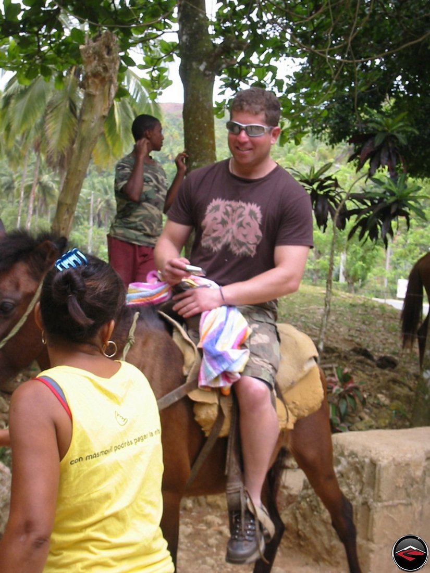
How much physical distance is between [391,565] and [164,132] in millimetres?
64446

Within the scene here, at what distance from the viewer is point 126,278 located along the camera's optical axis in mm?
6160

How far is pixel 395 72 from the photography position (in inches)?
368

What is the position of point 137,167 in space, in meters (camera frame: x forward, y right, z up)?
(6.04, -0.71, 1.09)

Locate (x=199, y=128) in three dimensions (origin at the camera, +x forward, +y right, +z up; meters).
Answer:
(6.08, -0.14, 1.46)

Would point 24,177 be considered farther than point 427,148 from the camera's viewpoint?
Yes

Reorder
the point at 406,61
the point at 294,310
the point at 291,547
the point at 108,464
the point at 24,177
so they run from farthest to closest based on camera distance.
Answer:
the point at 24,177 → the point at 294,310 → the point at 406,61 → the point at 291,547 → the point at 108,464

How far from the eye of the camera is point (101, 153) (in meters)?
23.4

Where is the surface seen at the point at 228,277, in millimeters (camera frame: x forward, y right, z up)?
(3523, 72, 46)

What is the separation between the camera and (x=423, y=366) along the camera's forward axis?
6.62m

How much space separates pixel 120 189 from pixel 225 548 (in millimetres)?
3253

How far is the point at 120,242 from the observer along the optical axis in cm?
618

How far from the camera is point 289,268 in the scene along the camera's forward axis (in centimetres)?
337

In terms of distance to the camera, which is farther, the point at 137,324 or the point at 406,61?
the point at 406,61

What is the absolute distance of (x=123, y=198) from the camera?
618 centimetres

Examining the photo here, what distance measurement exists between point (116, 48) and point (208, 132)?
6.24 ft

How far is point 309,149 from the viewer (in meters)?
44.6

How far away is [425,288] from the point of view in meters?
8.14

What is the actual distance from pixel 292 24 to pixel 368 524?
15.9 ft

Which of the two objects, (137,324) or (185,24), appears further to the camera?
(185,24)

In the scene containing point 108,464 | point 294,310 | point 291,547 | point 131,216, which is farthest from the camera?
point 294,310

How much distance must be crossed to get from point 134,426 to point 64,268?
1.64 feet

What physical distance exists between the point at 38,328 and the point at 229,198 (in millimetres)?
1241
